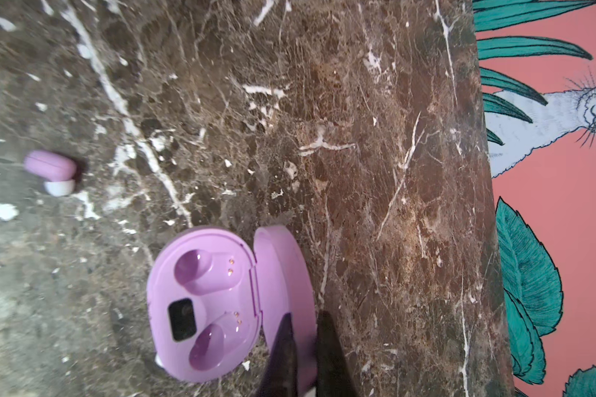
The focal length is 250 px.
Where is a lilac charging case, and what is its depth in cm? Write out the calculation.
Position in the image: (221, 287)
Edge pixels: (230, 232), (232, 369)
Apparent size = √((232 - 230)² + (369 - 232)²) = 137 px
Actual size ≈ 5.5 cm
Depth = focal length · actual size / apparent size = 250 · 5.5 / 137 = 10.0 cm
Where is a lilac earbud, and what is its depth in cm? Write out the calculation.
Position in the image: (44, 164)
Edge pixels: (44, 187), (55, 154)
Apparent size = √((55 - 44)² + (187 - 154)²) = 35 px
Actual size ≈ 2.0 cm
Depth = focal length · actual size / apparent size = 250 · 2.0 / 35 = 14.3 cm
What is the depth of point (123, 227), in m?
0.17
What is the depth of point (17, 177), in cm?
14.6
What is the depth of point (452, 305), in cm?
36.6
